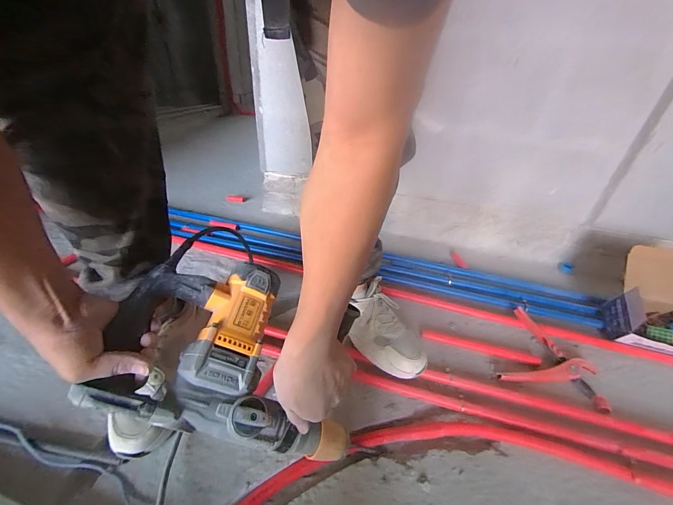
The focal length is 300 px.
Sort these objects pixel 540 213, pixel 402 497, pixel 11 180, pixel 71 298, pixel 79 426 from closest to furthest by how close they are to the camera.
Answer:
pixel 11 180, pixel 71 298, pixel 402 497, pixel 79 426, pixel 540 213

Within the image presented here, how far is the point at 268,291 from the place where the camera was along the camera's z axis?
1.508 feet

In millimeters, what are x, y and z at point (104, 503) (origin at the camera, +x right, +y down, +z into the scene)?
(-316, 340, 406)

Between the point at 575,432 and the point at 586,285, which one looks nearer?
the point at 575,432

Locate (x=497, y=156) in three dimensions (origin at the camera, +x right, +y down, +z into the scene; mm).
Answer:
(436, -260, 810)

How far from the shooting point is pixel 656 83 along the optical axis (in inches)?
25.30

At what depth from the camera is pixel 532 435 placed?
0.505 meters

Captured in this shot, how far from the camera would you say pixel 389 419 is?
52.1cm

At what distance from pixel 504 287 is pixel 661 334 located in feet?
1.015

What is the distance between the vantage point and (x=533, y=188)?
0.820m

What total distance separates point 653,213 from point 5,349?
4.953 ft

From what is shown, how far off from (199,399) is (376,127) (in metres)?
0.365

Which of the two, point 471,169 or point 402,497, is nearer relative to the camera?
point 402,497

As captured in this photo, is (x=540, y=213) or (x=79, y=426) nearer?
(x=79, y=426)

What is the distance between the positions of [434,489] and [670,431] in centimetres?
45.7

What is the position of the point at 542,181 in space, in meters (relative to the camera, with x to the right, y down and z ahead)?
(0.554, -0.191, 0.805)

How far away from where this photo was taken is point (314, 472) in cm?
46.0

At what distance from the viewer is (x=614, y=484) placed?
18.51 inches

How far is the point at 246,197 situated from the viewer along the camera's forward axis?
1.165 m

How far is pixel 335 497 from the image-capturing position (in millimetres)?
422

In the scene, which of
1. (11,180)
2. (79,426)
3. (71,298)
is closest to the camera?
(11,180)

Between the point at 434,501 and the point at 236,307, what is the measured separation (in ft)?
1.300

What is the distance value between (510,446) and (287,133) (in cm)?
89.6
